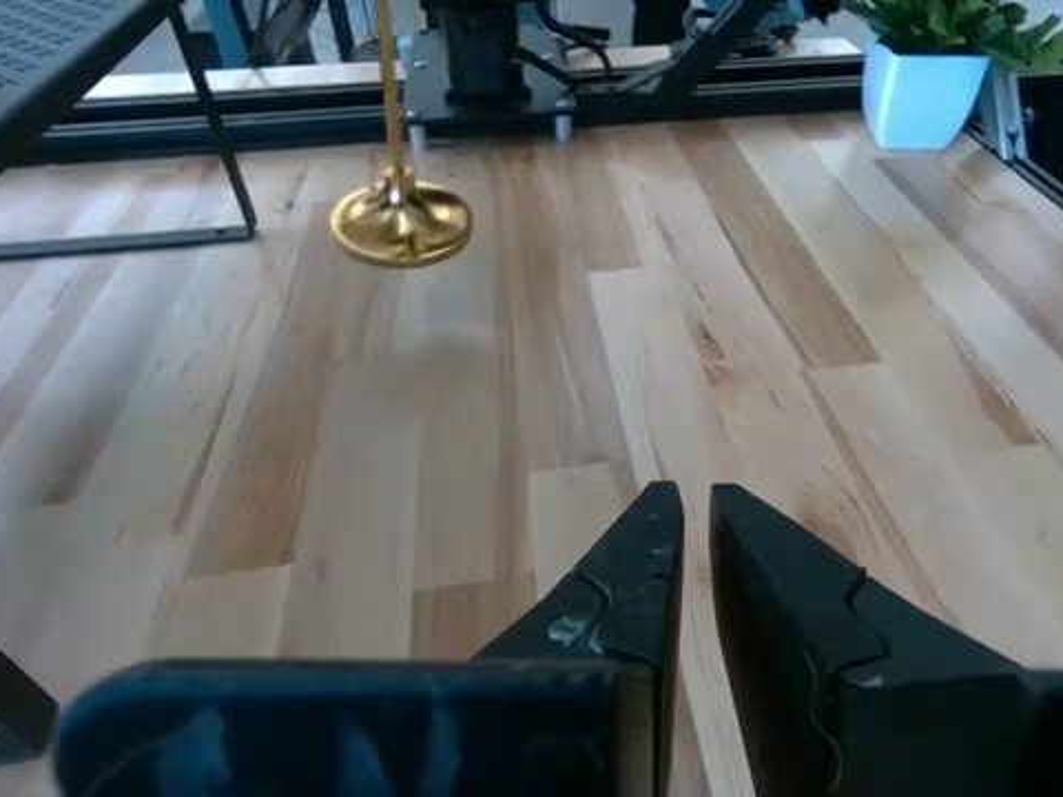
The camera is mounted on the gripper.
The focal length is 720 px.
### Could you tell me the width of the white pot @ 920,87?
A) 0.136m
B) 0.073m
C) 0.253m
B)

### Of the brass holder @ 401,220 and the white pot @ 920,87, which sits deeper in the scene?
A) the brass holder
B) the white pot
B)

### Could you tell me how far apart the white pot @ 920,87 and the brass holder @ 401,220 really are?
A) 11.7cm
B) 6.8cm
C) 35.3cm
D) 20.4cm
C)

